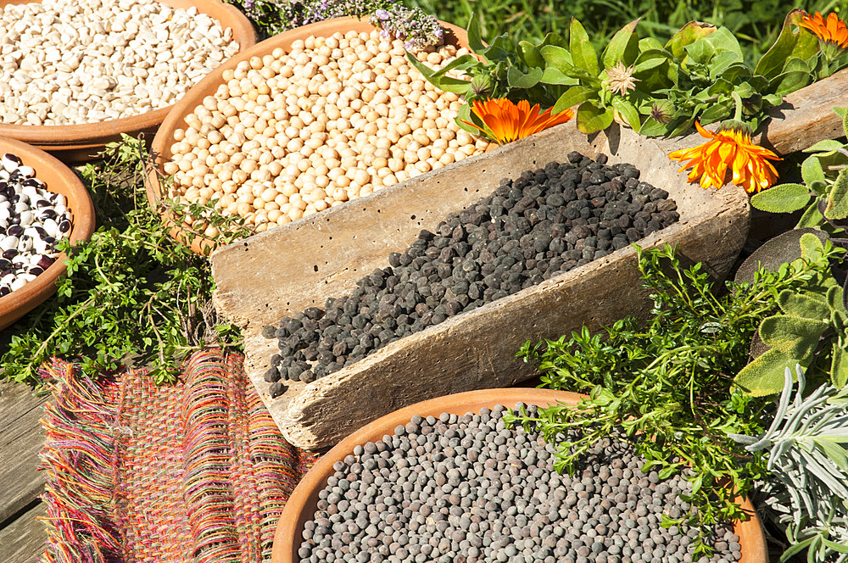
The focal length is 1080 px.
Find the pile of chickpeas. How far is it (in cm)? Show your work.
Position in the image: (317, 130)
Edge pixels: (164, 170), (454, 94)
Apparent span = √((454 − 164)² + (170 − 94)²) = 300 px
Actual span ≈ 18.9 cm
Distance from the camera = focal length × actual span ÷ apparent span = 1080 × 18.9 ÷ 300 = 68.0 cm
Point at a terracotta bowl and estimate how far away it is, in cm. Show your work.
Position in the image: (214, 85)
Edge pixels: (149, 176), (448, 24)
Apparent span = √((448 − 149)² + (176 − 24)²) = 335 px
Actual span ≈ 21.7 cm
Distance from the camera = focal length × actual span ÷ apparent span = 1080 × 21.7 ÷ 335 = 70.0 cm
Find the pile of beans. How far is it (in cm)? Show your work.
Position in the image: (477, 261)
Edge pixels: (266, 373), (663, 190)
Apparent span = √((663 − 266)² + (373 − 190)²) = 437 px
Actual span ≈ 22.8 cm
Distance from the camera = focal length × actual span ÷ apparent span = 1080 × 22.8 ÷ 437 = 56.3 cm
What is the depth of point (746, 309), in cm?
48.2
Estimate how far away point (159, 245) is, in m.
0.615
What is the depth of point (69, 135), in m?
0.668
